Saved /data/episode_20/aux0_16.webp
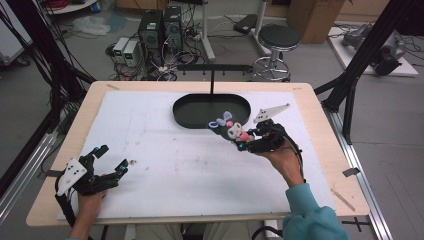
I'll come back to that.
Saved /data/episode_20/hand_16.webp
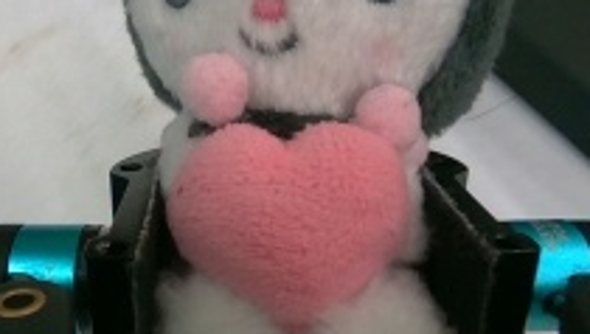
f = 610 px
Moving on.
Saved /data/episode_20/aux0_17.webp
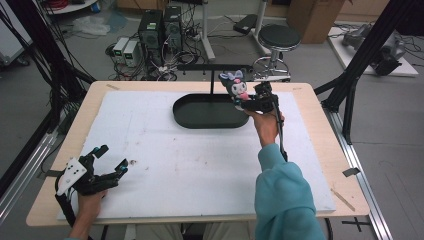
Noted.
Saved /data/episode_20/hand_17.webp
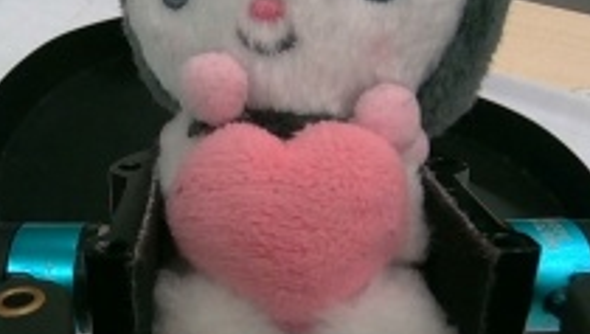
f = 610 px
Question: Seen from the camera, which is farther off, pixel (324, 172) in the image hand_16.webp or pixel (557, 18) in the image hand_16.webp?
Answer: pixel (557, 18) in the image hand_16.webp

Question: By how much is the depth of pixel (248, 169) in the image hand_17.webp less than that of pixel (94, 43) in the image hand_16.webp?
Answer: 19.8 cm

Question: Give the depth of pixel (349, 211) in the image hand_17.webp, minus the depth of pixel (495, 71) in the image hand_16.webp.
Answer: -18.3 cm

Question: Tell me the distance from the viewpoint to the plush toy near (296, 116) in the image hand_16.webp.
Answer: 8.5 cm

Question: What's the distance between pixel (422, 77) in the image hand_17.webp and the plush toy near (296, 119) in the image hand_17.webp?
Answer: 1.9 cm

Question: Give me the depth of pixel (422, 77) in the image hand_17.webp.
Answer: 9.1 cm

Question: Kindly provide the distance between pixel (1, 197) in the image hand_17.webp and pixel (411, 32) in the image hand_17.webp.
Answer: 27.0 cm

